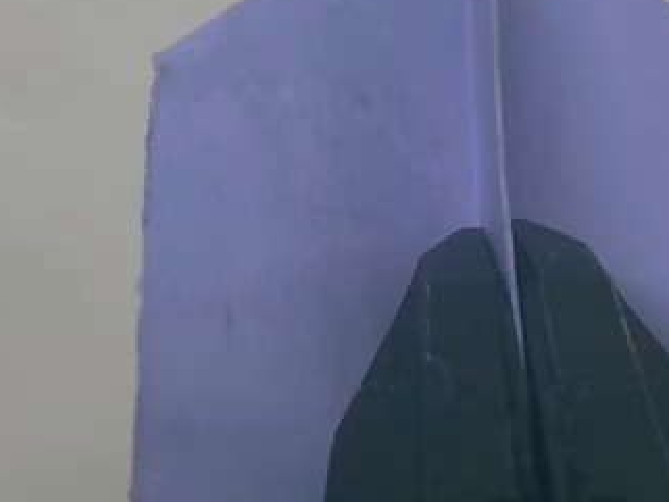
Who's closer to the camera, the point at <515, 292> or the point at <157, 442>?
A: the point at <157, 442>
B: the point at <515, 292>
B
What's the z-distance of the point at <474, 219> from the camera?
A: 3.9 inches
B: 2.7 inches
A
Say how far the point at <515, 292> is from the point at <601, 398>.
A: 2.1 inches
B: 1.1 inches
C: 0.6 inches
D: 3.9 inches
C
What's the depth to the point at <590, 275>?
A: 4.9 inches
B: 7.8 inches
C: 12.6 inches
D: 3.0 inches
D
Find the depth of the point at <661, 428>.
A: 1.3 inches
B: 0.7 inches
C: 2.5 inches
C
